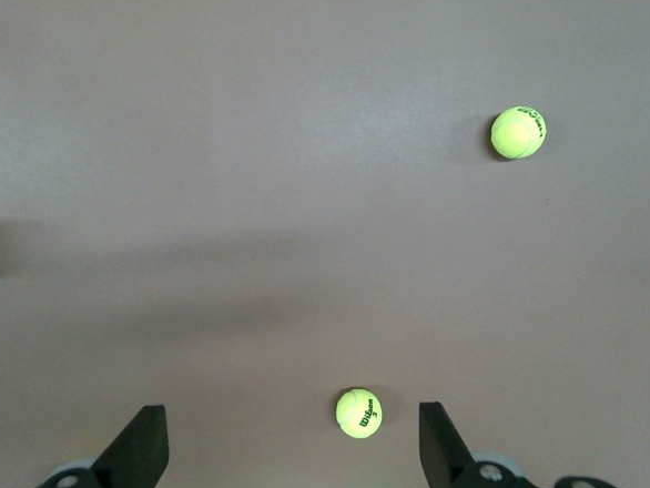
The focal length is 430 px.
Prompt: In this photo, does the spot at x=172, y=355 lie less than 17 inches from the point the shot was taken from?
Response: No.

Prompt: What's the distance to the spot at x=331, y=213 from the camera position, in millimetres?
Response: 618 millimetres.

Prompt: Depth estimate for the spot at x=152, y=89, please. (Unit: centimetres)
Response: 58.4 centimetres.

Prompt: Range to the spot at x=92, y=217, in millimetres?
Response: 614 millimetres.

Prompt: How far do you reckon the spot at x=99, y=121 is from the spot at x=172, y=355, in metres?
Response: 0.355 metres.

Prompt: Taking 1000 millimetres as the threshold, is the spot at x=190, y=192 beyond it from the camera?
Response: No.

